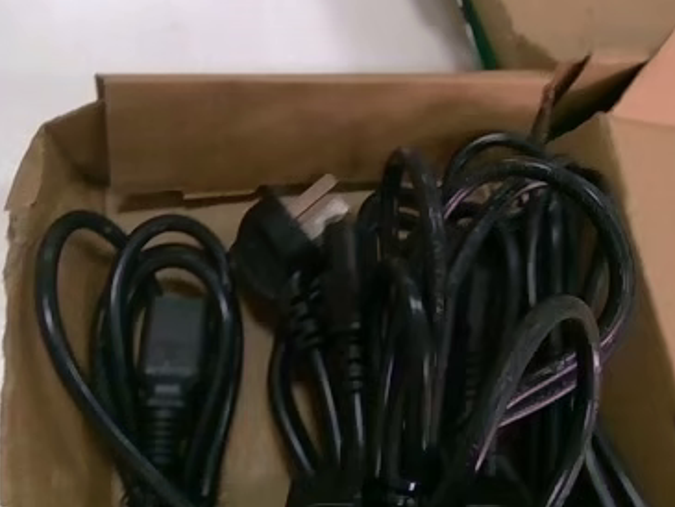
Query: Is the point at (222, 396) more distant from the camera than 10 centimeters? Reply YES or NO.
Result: YES
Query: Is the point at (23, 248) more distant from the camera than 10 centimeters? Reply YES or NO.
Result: YES
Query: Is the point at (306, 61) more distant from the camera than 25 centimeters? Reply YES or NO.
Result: YES
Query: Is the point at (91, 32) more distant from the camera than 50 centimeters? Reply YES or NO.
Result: NO
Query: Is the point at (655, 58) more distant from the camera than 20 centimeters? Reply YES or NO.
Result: YES
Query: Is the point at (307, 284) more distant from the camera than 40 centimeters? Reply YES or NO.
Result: NO
